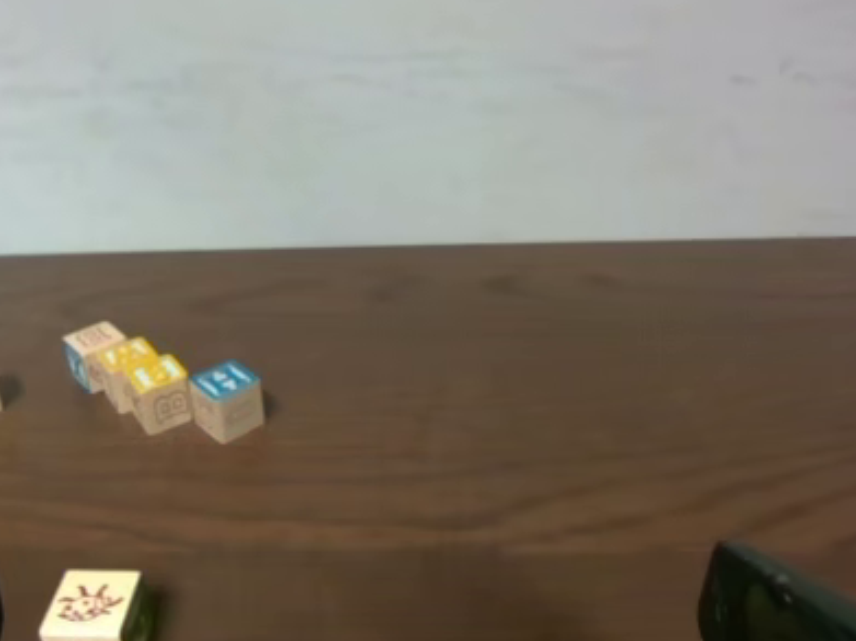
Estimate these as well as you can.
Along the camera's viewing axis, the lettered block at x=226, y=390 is 37.9 cm out.
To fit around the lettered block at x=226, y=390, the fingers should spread 3.8 cm.
